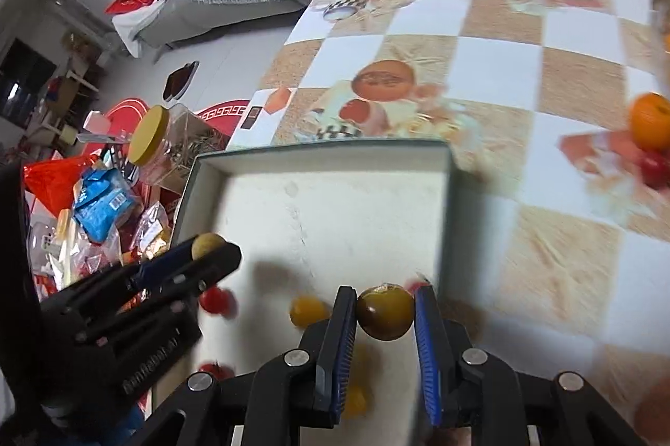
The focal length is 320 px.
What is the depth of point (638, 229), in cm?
14.1
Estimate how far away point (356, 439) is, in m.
0.158
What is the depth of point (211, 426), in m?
0.051
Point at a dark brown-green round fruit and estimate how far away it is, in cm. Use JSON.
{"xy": [385, 311], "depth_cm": 11.2}
